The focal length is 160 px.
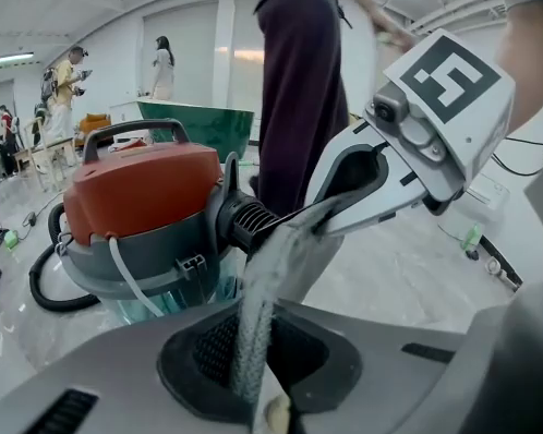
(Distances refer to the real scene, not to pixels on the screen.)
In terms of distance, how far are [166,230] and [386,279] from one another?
0.796 metres

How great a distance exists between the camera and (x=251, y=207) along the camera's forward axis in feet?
0.525

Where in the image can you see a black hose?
(53,303)

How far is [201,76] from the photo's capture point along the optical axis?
209.7 centimetres

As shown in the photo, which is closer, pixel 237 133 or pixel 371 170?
pixel 371 170

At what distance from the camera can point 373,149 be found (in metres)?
0.123

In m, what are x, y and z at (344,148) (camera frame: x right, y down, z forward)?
(0.065, -0.060, 0.137)

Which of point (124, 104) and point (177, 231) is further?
point (124, 104)

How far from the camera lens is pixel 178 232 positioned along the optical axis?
15.2cm

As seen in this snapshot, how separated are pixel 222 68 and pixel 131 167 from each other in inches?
120.43

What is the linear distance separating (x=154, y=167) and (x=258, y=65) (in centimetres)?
302.1

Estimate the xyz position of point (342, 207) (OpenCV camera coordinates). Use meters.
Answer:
(0.059, -0.008, 0.133)

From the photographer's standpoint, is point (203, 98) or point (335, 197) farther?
point (203, 98)

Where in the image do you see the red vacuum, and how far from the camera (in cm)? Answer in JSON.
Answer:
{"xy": [141, 194], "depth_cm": 11.8}

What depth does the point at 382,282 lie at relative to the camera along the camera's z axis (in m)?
0.592

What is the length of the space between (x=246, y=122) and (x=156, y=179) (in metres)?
1.611

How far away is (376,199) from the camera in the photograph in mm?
115

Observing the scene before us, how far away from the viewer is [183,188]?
149 millimetres

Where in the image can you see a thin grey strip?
(260, 313)

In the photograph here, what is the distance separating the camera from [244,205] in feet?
0.525
